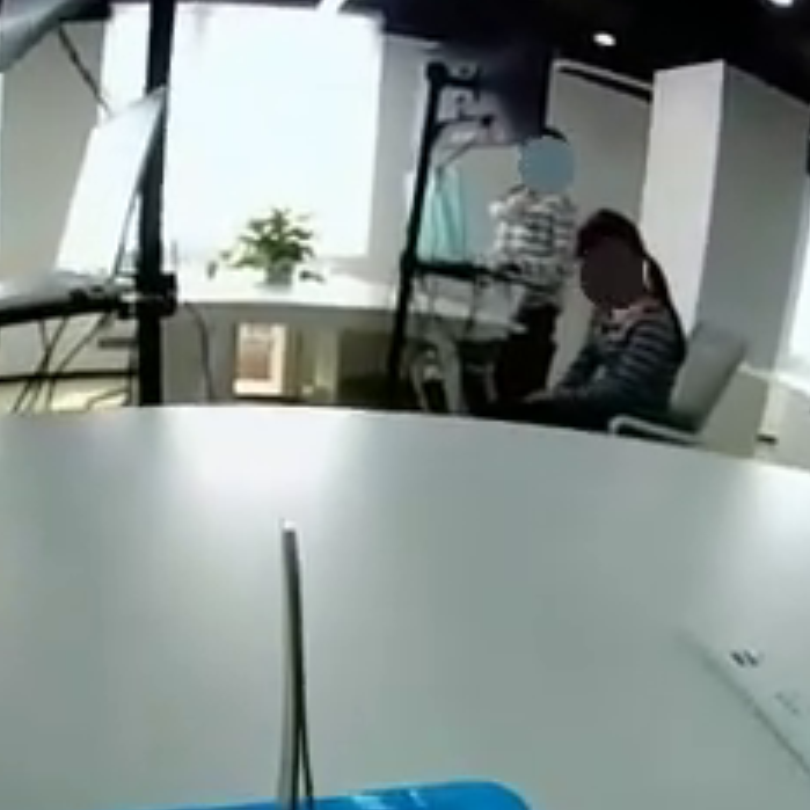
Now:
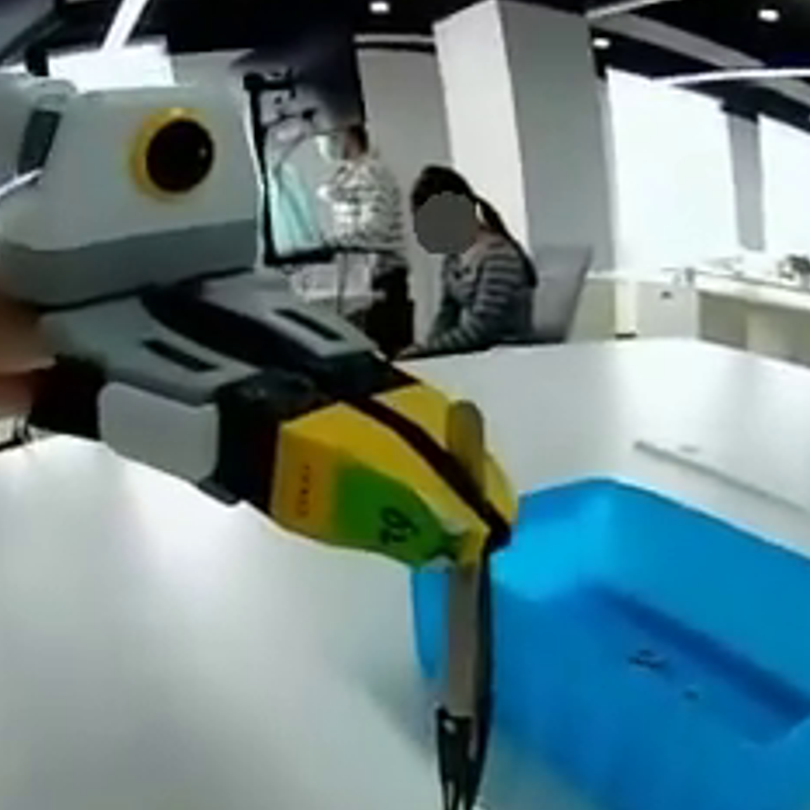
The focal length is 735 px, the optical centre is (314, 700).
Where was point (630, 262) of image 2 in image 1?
[791, 366]
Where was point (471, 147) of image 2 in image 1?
[660, 205]
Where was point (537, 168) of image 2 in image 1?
[722, 245]
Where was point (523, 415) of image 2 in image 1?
[560, 538]
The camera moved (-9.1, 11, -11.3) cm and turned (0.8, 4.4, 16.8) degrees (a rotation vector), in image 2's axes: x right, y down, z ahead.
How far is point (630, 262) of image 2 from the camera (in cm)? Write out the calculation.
Same point in image 1: (791, 366)
Lens distortion: too large to triangulate
Depth ≈ 402.2 cm
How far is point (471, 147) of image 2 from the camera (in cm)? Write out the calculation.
Same point in image 1: (660, 205)
Lens distortion: too large to triangulate
Depth ≈ 343.6 cm
